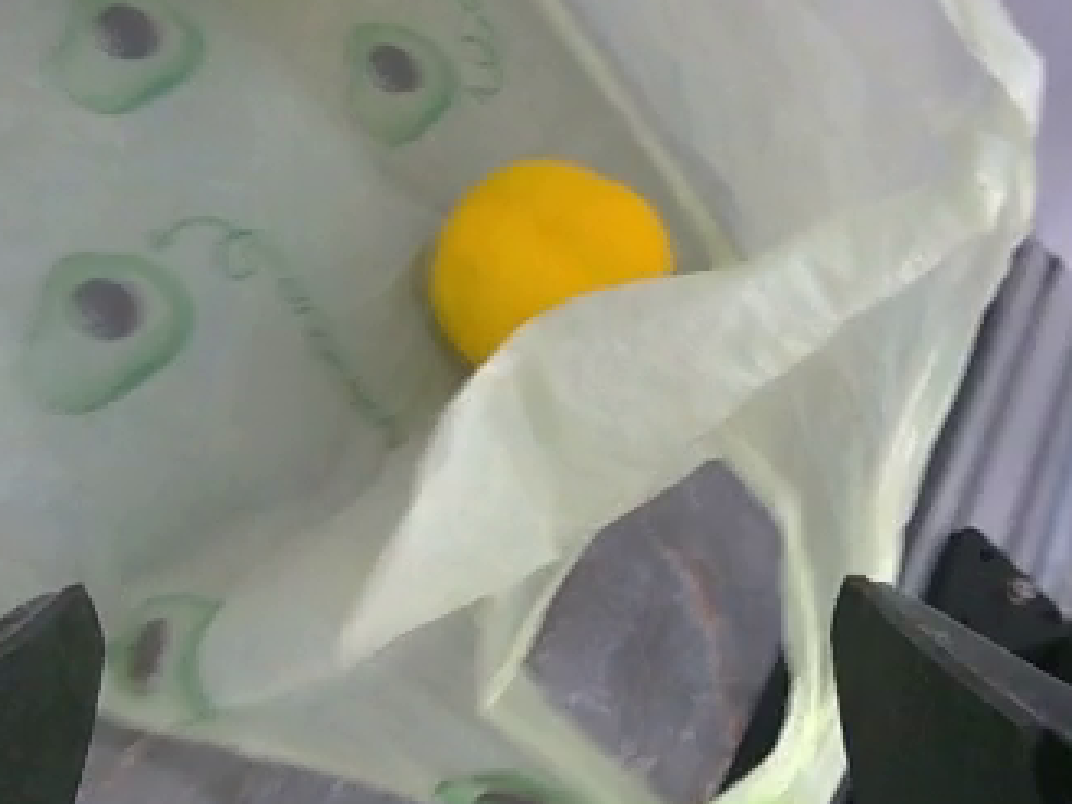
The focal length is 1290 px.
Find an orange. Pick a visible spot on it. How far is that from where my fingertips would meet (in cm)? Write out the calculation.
Where the fingertips would meet: at (465, 619), depth: about 14.9 cm
Orange: at (550, 259), depth: about 42.0 cm
Ahead = object depth - fingertip depth = 42.0 - 14.9 = 27.1 cm
Right of the fingertips: about 2.5 cm
Down from the fingertips: about -8.4 cm
Straight-line distance = sqrt(ahead^2 + right^2 + down^2) = sqrt(27.1^2 + 2.5^2 + (-8.4)^2) = 28.5 cm
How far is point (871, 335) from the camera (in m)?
0.25
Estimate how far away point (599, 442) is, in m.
0.29
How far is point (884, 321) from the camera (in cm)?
24.9
